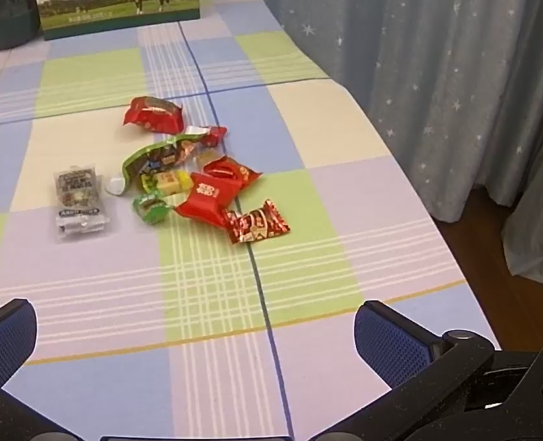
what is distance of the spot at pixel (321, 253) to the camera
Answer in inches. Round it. Roughly 16in.
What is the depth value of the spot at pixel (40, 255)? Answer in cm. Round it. Roughly 39cm.
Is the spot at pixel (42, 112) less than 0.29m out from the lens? No.
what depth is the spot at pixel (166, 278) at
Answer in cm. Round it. Roughly 38cm.
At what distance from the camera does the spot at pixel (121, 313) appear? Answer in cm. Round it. Roughly 35cm.
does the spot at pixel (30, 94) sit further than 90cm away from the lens No.
